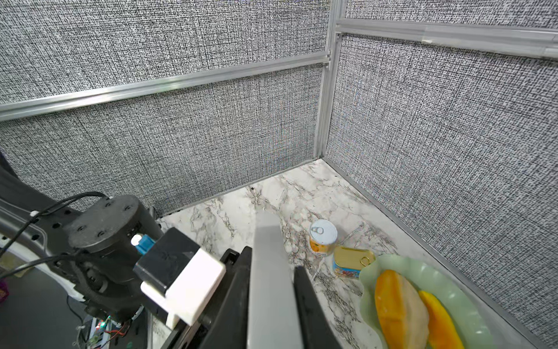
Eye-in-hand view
1. Tell me the distance between the camera and the point at (361,97). [mm]
656 millimetres.
2. What's the camera's distance to the point at (75,307), in mm?
472 millimetres.
3. Determine whether the point at (407,286) is positioned at a distance of less than 600 millimetres from the camera. (yes/no)
Yes.
4. Tell me the distance between the point at (361,97) and the point at (407,286). [mm]
517 millimetres.
